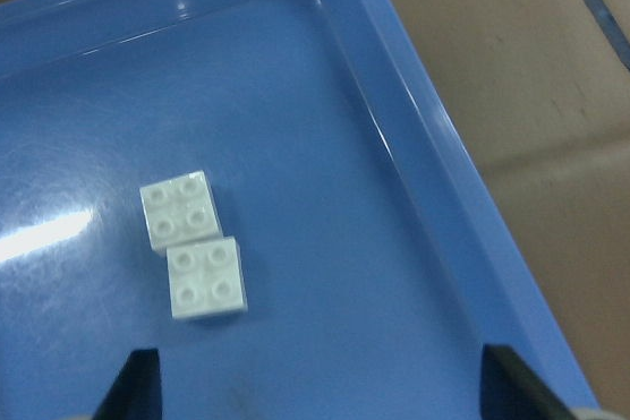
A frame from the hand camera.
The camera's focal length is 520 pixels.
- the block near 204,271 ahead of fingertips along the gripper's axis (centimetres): 7.9
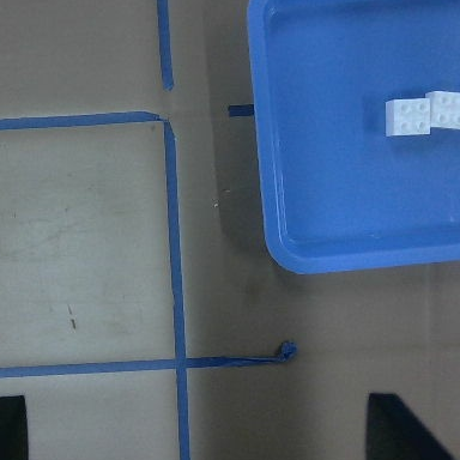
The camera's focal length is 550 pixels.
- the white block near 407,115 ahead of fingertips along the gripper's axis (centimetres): 34.7
